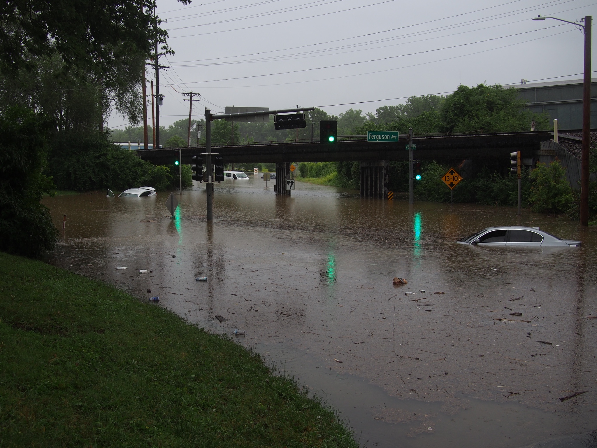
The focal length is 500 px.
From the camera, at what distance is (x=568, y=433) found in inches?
206

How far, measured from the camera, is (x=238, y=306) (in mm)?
9898

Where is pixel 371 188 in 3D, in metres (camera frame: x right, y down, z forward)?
(7.35, -3.59, 50.16)

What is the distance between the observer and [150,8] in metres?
15.7

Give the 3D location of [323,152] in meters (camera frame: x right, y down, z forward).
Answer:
(2.50, -7.25, 50.47)

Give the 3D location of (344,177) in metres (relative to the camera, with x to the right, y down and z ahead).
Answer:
(7.00, -7.05, 75.06)

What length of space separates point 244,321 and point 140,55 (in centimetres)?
1325

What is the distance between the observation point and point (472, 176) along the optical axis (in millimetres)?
44750

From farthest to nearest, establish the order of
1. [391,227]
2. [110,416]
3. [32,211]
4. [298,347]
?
1. [391,227]
2. [32,211]
3. [298,347]
4. [110,416]

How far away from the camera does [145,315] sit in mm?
7641

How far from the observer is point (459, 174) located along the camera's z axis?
4031 cm

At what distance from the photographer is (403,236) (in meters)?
20.8

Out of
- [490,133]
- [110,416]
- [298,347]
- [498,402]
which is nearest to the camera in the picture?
[110,416]

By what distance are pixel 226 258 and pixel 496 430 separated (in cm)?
1085

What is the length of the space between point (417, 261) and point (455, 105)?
41.4 m

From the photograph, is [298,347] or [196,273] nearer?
[298,347]

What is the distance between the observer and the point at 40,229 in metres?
12.9

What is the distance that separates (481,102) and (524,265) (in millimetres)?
41991

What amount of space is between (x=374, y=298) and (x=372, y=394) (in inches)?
178

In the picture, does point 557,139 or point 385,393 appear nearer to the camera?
point 385,393

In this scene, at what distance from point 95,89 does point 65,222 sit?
29.6 m

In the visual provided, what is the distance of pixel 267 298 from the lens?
10.5 metres

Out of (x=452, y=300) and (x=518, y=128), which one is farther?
(x=518, y=128)
